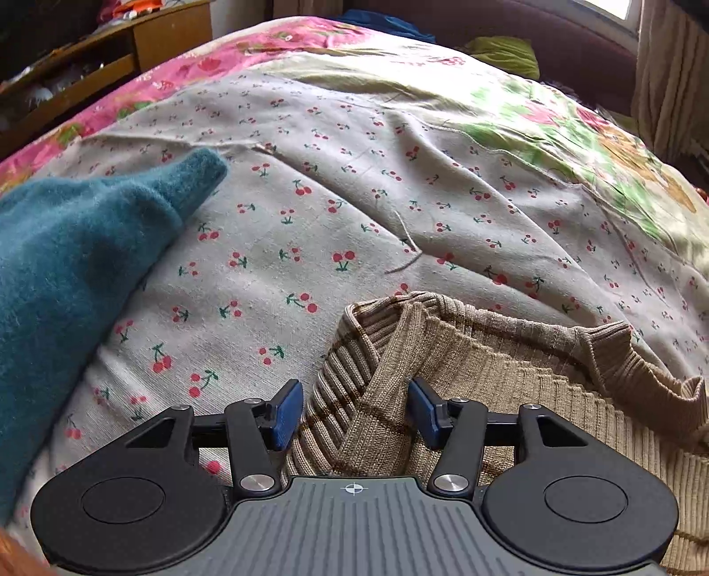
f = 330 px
Depth estimate for pixel [328, 218], please. Use inches. 9.0
Estimate how far from the lens pixel [213, 336] is. Use inches. 6.6
Check whether pixel [360, 366] lies at a greater depth than pixel [562, 208]. no
Which has the lower depth value, pixel [302, 255] or pixel [559, 168]? pixel [302, 255]
What's the z-distance of pixel [496, 259] from the camera (inches)? 8.8
Tell me how far it is between pixel [496, 259] and pixel [328, 218]. Use inches. 4.9
